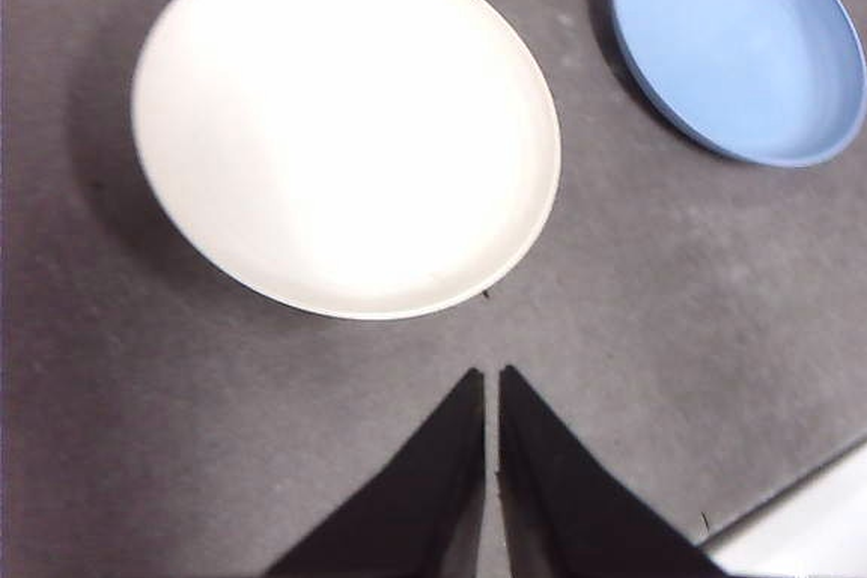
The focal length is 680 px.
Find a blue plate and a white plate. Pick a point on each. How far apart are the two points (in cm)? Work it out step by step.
Blue plate: pixel (738, 38), depth ≈ 47.8 cm
White plate: pixel (346, 125), depth ≈ 34.6 cm
Difference in the image plane ≈ 25.7 cm
Depth difference = 47.8 − 34.6 = 13.2 cm
Distance = √(difference in the image plane² + depth difference²) = √(25.7² + 13.2²) = 28.9 cm
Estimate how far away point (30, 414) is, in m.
0.262
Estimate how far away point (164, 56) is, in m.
0.305
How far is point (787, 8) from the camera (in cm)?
50.5
